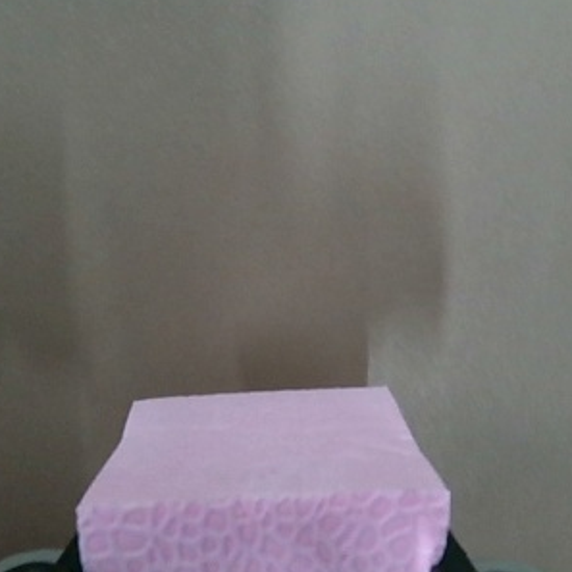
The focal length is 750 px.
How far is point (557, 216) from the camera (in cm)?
19.0
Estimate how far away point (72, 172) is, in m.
0.180
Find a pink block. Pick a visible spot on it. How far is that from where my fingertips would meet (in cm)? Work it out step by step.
Where the fingertips would meet: pixel (271, 542), depth ≈ 16.4 cm
Pink block: pixel (262, 530), depth ≈ 12.0 cm
Ahead = object depth − fingertip depth = 12.0 − 16.4 = -4.4 cm
Right of the fingertips ≈ 0.1 cm
Down from the fingertips ≈ -1.9 cm
Straight-line distance = √(ahead² + right² + down²) = √((-4.4)² + 0.1² + (-1.9)²) = 4.8 cm
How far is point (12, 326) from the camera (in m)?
0.187
